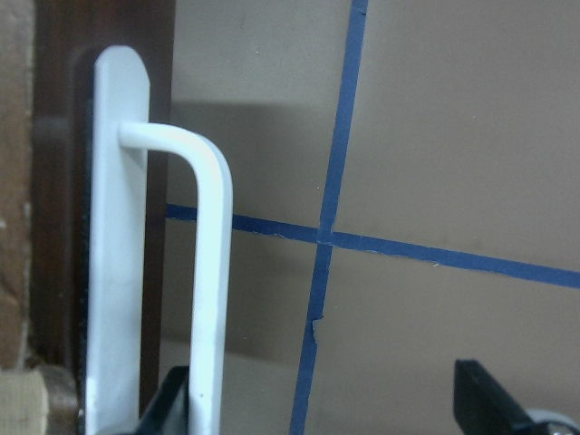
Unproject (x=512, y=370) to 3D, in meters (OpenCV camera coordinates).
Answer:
(0.135, 0.096, 0.259)

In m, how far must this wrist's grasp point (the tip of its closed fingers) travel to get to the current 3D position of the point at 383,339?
0.122

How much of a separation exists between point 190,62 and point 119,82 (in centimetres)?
16.2

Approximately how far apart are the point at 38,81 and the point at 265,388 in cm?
23.8

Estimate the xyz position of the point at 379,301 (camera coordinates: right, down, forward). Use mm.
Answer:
(54, 55, 269)

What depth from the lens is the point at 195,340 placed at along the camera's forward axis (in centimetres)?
13.0

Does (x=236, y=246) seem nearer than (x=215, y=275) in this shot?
No

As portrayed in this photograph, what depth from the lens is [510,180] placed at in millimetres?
251

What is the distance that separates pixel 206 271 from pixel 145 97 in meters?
0.060

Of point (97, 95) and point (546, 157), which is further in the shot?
point (546, 157)

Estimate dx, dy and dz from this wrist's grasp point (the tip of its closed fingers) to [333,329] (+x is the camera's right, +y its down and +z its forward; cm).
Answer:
(1.4, 1.5, 11.6)

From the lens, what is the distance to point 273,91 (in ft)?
0.887

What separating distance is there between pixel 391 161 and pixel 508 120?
7.2 centimetres

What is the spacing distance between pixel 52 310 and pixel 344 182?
186 millimetres

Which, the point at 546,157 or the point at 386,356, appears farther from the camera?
the point at 386,356

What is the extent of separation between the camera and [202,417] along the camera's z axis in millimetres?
131

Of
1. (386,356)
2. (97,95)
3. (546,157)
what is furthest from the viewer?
(386,356)

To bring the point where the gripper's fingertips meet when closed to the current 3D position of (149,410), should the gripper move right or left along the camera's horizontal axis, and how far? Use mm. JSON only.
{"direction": "left", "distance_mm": 50}

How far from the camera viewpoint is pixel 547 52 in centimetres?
24.3

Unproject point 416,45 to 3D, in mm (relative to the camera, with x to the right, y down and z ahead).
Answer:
(74, -103, 254)

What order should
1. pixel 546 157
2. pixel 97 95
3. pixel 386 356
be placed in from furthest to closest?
pixel 386 356 > pixel 546 157 > pixel 97 95

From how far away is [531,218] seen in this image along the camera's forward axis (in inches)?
9.89

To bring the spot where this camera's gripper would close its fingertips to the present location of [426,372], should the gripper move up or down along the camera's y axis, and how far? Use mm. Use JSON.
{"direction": "down", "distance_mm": 40}

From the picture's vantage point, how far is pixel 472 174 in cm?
25.5

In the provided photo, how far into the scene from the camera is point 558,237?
250 millimetres

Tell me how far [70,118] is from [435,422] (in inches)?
10.59

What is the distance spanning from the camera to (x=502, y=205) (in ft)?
0.831
